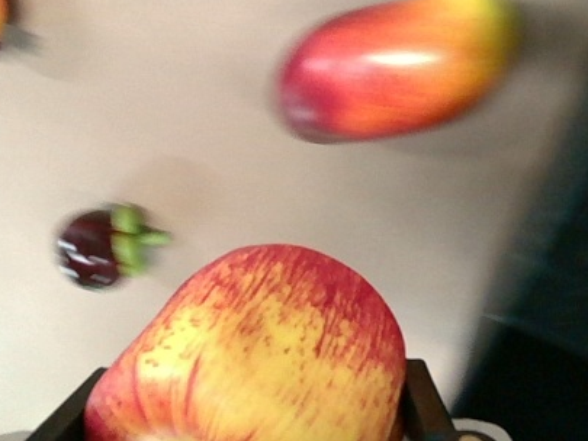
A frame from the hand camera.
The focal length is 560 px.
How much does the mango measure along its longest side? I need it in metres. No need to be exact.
I'd put the mango at 0.12m.

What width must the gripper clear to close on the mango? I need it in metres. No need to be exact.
0.06m or so.

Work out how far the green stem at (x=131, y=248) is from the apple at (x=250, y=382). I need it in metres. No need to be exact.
Somewhere around 0.32m.

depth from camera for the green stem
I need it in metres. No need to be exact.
Roughly 0.41m.

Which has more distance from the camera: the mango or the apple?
That's the mango.

